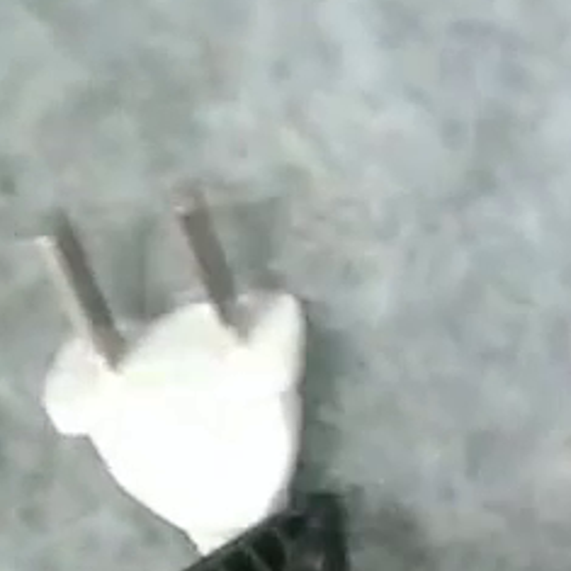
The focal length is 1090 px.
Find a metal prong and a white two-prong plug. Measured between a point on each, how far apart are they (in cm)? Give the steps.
Metal prong: at (81, 297), depth: about 10.8 cm
White two-prong plug: at (185, 399), depth: about 11.2 cm
Offset across the image: about 1.4 cm
Depth offset = 11.2 - 10.8 = 0.4 cm
Straight-line distance = sqrt(offset across the image^2 + depth offset^2) = sqrt(1.4^2 + 0.4^2) = 1.5 cm
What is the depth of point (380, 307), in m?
0.112
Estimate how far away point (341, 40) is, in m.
0.100
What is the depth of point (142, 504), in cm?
12.0
